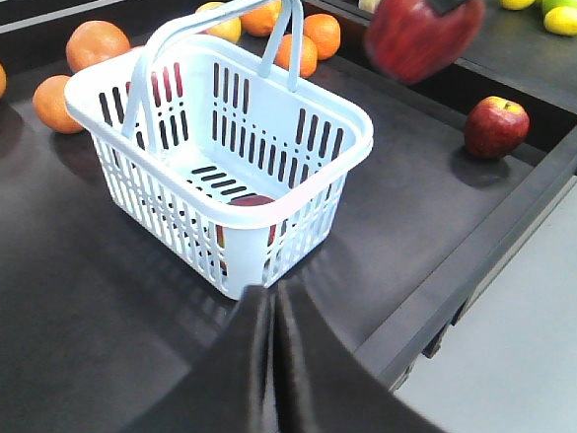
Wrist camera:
Can you tell how far pixel (70, 349) is from the camera?
43.7 centimeters
please estimate depth for pixel (180, 338)
45.3 centimeters
Which of pixel (141, 61) and pixel (352, 296) is the camera farther from?
Pixel (352, 296)
Can you tell how far pixel (11, 7) is from the camera?
78.7 centimeters
How far from the camera would you say pixel (542, 6) is?
100.9 centimeters
